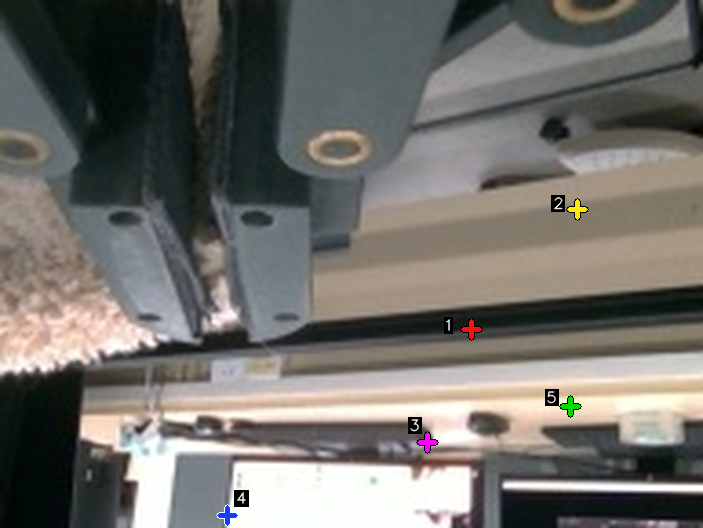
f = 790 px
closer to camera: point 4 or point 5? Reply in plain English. In the depth comparison of point 4 and point 5, the closer one is point 5.
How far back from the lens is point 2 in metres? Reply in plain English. The distance between the lens and point 2 is 1.43 m.
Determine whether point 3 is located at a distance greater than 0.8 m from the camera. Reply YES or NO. YES
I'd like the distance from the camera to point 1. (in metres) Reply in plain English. In camera coordinates, point 1 has a depth of 1.07 m.
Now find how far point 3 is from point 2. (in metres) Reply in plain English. From point 2 to point 3 it is 0.57 m.
